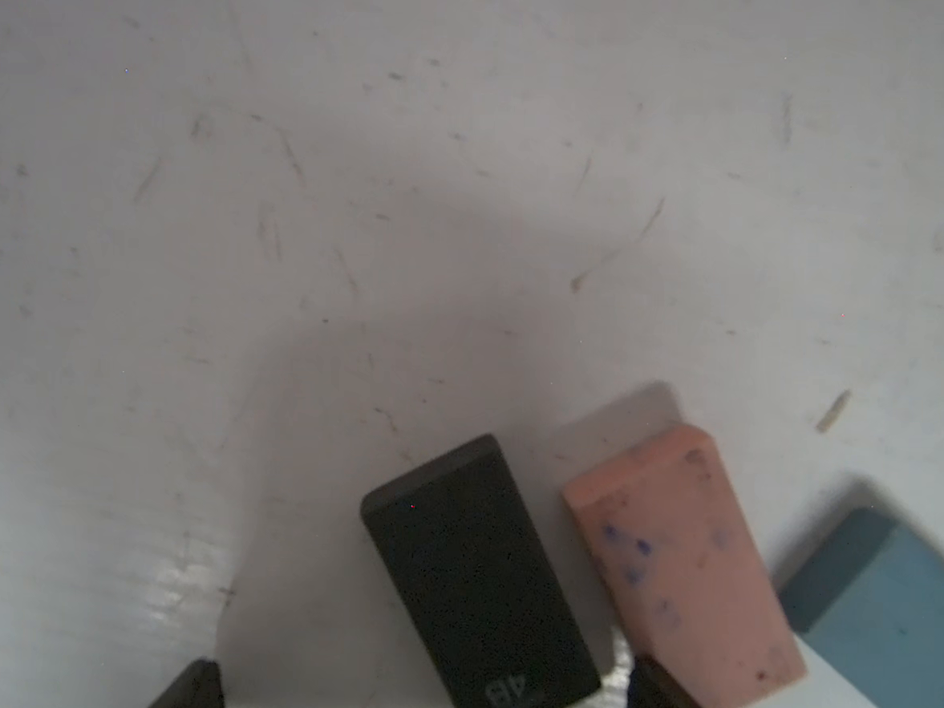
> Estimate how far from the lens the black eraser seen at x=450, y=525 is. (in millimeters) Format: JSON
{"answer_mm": 85}
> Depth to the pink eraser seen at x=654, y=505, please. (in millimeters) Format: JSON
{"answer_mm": 87}
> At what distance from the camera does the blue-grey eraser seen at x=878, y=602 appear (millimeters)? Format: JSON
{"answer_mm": 89}
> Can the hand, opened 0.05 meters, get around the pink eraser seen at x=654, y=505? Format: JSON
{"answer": true}
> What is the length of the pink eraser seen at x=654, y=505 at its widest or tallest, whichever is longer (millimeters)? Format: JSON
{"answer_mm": 46}
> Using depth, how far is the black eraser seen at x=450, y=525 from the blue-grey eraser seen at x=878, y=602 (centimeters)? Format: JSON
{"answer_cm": 7.2}
